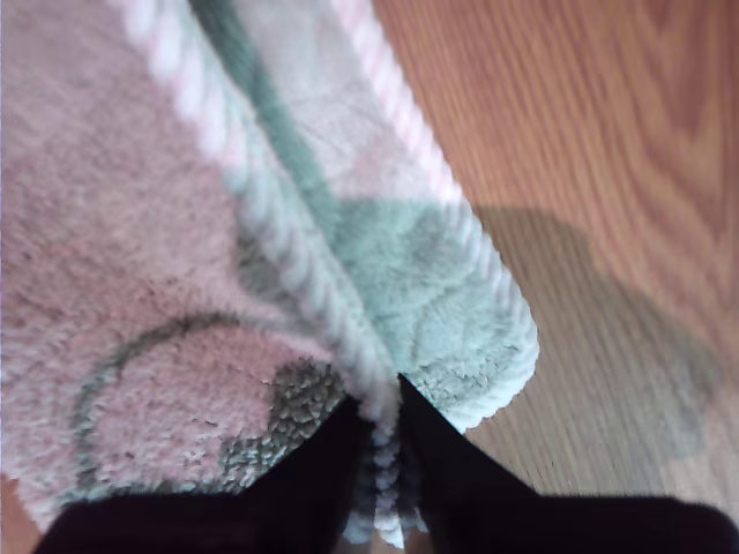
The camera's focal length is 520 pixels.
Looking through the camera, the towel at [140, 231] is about 133 mm away.
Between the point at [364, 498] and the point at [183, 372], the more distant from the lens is the point at [183, 372].
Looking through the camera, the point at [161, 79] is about 125 mm away.
